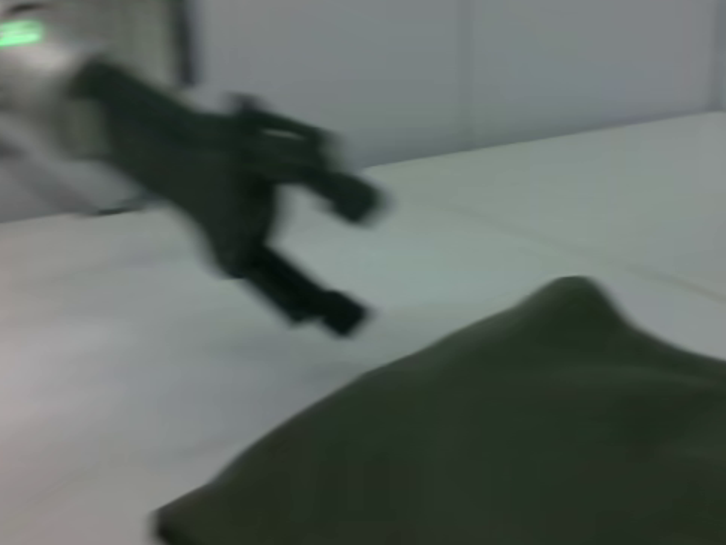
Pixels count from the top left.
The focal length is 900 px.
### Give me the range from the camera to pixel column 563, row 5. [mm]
1080 mm

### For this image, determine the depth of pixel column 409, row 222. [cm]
75.8 cm

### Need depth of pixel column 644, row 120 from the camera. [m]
1.198 m

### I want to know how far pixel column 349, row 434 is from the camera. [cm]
40.6 cm

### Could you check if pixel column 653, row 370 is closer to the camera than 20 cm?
no

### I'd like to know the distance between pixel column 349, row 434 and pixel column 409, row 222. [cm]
37.3 cm

